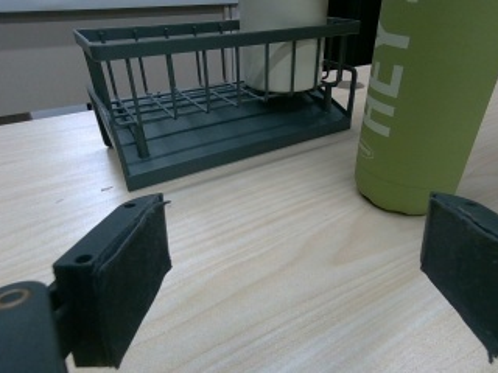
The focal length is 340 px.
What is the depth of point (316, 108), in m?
0.356
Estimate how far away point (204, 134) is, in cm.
29.7
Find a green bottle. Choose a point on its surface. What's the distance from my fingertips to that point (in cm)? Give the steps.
Where the fingertips would meet: pixel (297, 209), depth ≈ 11.4 cm
Green bottle: pixel (444, 38), depth ≈ 16.5 cm
Ahead = object depth − fingertip depth = 16.5 − 11.4 = 5.1 cm
Right of the fingertips ≈ 7.7 cm
Down from the fingertips ≈ -8.1 cm
Total distance = √(ahead² + right² + down²) = √(5.1² + 7.7² + (-8.1)²) = 12.3 cm
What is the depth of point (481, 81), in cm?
17.5
